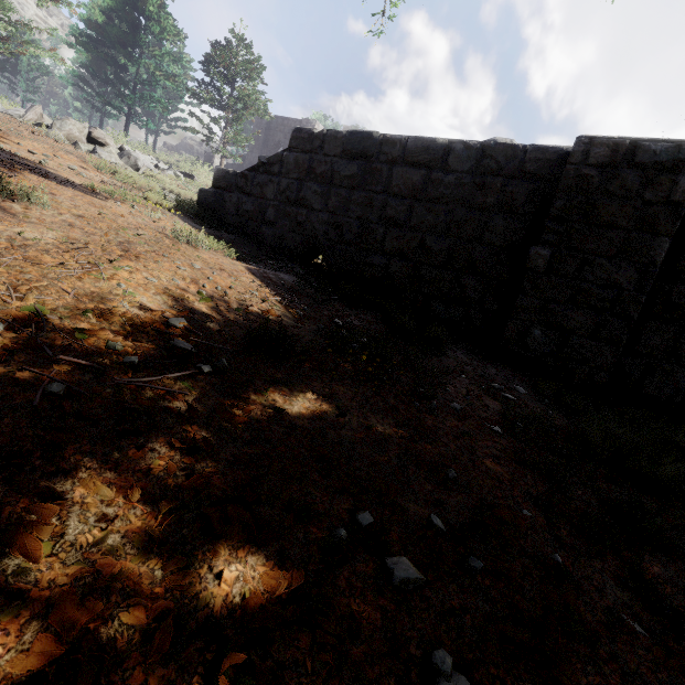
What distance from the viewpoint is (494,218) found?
16.8ft

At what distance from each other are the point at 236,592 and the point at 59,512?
57 cm

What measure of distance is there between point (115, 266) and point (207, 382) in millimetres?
1395

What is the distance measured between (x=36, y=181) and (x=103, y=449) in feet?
13.9

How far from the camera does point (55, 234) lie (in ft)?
8.92

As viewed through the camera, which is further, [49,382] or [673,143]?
[673,143]

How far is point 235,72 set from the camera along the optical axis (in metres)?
19.3

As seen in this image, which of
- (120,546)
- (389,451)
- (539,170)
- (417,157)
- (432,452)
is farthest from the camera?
(417,157)

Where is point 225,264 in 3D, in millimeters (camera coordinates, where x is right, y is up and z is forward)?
(-1411, 947, 4257)

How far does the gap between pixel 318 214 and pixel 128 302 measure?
491 cm

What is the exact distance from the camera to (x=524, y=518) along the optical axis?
5.99ft

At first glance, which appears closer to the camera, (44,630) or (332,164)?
(44,630)

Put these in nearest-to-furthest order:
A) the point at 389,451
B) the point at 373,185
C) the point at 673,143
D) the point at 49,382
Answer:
the point at 49,382 < the point at 389,451 < the point at 673,143 < the point at 373,185

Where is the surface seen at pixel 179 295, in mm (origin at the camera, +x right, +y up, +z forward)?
(-1248, 363, 2698)

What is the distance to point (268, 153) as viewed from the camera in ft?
97.9

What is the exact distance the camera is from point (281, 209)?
22.5 ft

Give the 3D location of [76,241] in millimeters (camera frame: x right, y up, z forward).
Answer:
(-2097, 802, 2782)

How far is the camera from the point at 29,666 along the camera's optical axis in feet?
2.40

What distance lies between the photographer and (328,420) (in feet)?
7.04

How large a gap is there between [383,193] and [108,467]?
569 cm

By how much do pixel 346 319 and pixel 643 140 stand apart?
3952 mm

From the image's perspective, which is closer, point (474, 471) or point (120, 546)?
point (120, 546)

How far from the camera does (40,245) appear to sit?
2.40m
